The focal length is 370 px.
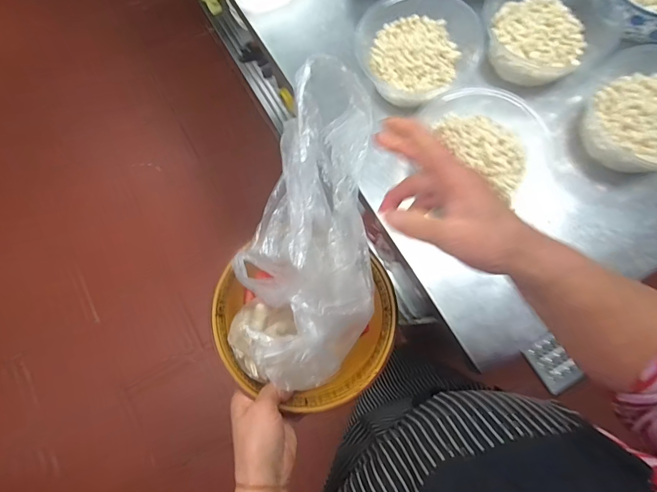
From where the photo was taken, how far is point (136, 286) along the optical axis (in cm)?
133.6

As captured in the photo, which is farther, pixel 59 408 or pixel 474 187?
pixel 59 408

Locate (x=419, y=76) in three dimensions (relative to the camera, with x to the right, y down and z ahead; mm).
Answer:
(128, -242, 529)

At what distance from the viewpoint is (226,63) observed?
5.011ft

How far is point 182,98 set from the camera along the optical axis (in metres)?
1.48

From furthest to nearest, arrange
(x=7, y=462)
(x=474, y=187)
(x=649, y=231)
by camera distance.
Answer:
1. (x=7, y=462)
2. (x=649, y=231)
3. (x=474, y=187)

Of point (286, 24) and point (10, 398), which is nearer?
point (286, 24)

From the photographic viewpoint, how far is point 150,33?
150.9 centimetres

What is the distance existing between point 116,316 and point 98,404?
0.28m

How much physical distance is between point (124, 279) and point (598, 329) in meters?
1.40

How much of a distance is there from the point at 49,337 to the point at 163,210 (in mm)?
574

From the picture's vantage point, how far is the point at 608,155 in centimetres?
50.1

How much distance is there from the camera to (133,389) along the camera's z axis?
1.24 meters

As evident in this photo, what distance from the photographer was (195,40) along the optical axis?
5.011 feet

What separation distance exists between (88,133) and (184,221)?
0.49 meters

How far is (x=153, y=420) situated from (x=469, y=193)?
4.546 ft

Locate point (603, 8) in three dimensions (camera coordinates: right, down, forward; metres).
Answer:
(0.380, -0.331, 0.527)

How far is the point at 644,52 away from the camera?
1.749 ft

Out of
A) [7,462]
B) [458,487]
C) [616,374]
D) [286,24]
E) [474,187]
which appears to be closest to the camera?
[458,487]

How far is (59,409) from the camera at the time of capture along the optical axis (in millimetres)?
1186

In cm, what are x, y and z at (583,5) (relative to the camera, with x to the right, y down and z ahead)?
(36.4, -34.6, 54.2)

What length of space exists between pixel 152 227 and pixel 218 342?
1.19 m

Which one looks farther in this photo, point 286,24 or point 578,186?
point 286,24
